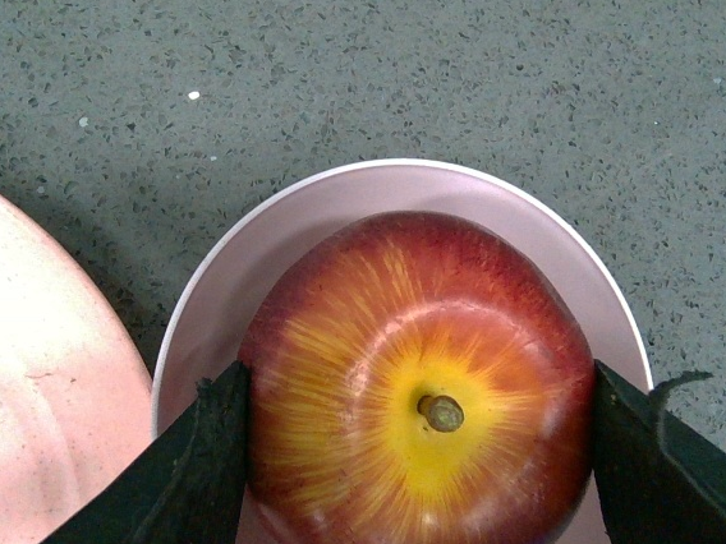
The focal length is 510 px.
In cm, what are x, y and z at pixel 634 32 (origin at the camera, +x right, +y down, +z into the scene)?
(11.7, -10.3, 22.1)

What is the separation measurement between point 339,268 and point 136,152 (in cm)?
10.4

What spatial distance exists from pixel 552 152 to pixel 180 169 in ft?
0.442

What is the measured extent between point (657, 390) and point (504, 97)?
141mm

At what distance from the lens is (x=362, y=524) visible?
0.272ft

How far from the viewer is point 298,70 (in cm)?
18.2

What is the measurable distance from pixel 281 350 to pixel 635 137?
0.183 metres

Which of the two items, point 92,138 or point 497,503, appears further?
point 92,138

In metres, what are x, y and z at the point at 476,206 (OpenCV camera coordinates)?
(0.029, -0.017, 0.132)

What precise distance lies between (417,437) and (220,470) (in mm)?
33

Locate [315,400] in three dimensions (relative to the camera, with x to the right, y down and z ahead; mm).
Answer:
(-8, 22, 85)

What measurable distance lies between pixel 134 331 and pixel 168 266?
0.022 m

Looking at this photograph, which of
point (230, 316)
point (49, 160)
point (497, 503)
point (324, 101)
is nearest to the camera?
point (497, 503)

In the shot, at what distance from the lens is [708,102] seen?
21.9 cm

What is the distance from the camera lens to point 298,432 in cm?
8.5

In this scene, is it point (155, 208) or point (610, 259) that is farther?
point (610, 259)

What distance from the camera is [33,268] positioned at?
4.85 inches

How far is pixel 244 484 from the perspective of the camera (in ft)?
0.309

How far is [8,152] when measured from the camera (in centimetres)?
15.3

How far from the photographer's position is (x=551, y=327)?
92 mm

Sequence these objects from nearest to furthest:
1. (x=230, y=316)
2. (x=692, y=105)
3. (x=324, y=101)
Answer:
1. (x=230, y=316)
2. (x=324, y=101)
3. (x=692, y=105)

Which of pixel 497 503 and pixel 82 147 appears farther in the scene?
pixel 82 147

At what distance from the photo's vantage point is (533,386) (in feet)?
0.290
